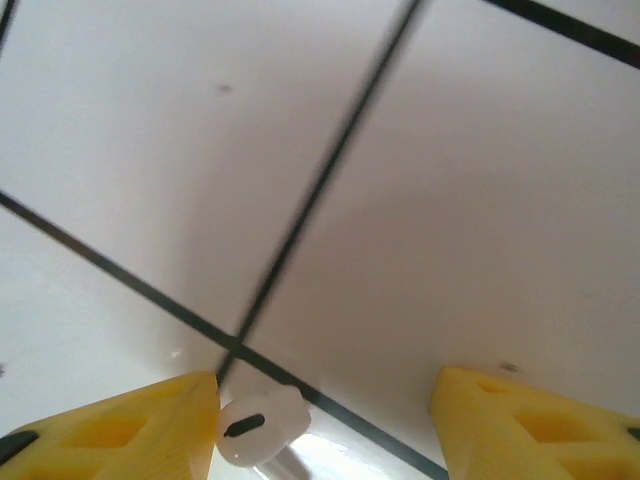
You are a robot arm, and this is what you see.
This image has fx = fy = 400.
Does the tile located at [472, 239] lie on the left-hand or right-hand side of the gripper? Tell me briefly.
Right, judging by the image.
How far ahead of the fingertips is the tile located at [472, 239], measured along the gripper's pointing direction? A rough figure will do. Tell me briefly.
0.01m from the fingertips.
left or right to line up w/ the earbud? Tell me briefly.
For the earbud, it's left.
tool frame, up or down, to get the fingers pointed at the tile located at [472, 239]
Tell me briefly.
It's up in the gripper's frame.
